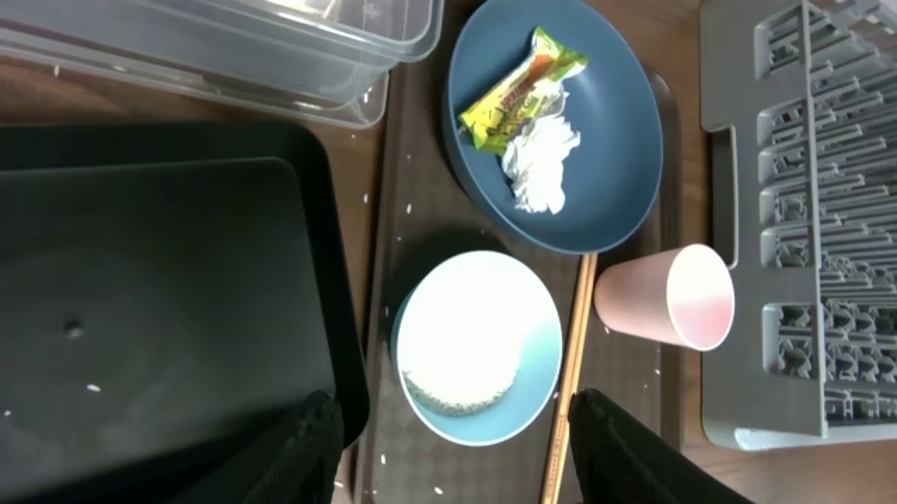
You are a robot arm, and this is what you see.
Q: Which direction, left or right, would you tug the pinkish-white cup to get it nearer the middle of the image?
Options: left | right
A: left
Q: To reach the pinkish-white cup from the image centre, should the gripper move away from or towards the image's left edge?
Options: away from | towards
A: away from
